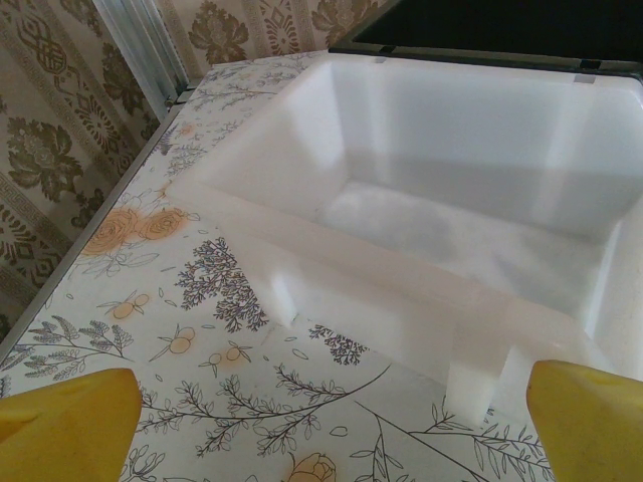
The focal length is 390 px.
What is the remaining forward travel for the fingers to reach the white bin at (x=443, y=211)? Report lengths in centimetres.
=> I'd say 13.8 centimetres.
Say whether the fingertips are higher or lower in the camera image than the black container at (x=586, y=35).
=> In the camera image, the fingertips appear lower than the black container at (x=586, y=35).
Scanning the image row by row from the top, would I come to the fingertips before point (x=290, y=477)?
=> Yes.
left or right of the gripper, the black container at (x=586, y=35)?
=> Right, that's it.
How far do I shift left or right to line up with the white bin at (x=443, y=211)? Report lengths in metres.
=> 0.065 metres to the right, approximately.
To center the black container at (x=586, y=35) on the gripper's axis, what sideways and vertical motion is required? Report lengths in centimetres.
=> It's 15.4 centimetres to the right and 8.2 centimetres up.
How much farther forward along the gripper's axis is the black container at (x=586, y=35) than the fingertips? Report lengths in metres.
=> 0.193 metres ahead.
